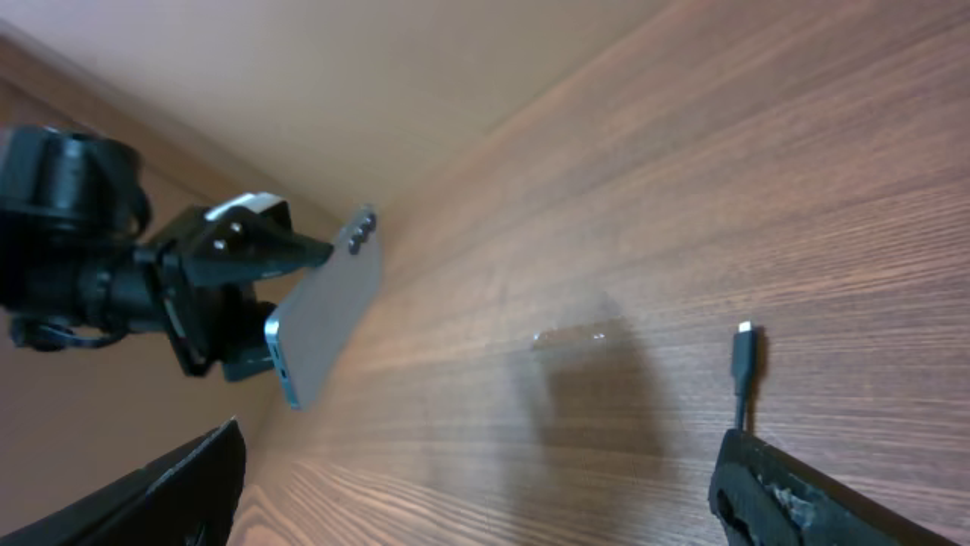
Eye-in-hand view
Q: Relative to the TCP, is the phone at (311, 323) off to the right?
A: no
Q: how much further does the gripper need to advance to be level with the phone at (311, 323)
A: ~178 mm
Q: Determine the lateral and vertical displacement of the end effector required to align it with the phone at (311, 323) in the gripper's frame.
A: left: 101 mm, then down: 77 mm
